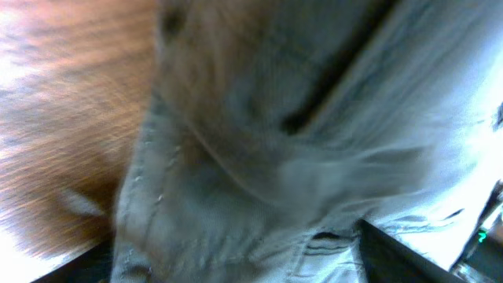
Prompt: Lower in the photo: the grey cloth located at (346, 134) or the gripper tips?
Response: the gripper tips

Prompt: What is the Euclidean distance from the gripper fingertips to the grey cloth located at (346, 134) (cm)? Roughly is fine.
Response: about 6 centimetres

